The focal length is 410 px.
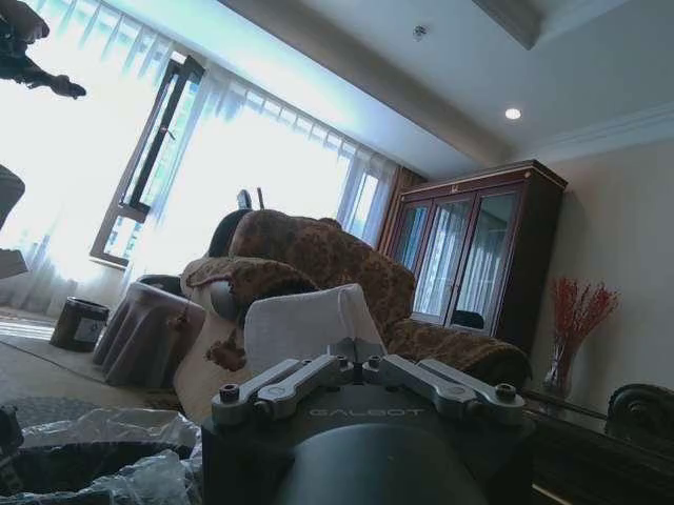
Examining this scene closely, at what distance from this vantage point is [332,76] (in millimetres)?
3032

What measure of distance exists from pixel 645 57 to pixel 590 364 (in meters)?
1.830

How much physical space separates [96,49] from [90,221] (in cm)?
130.2

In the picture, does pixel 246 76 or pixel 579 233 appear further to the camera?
pixel 246 76

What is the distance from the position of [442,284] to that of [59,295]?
2.903 metres

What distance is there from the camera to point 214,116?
11.530 ft

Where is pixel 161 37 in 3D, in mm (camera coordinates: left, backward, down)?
(1365, -3279, -1758)

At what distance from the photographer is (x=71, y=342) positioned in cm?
212.3

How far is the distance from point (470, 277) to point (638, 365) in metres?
1.165

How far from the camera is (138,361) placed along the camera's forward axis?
1.842 m

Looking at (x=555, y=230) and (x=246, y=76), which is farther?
(x=246, y=76)

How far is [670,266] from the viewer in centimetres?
234.5

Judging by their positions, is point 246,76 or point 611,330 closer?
point 611,330

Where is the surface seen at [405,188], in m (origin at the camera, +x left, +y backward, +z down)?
(-0.784, -4.355, -0.707)

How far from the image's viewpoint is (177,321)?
144.3 centimetres

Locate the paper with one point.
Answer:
[305, 322]

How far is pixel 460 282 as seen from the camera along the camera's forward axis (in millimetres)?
3168

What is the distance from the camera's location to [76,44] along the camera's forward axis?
302.4cm
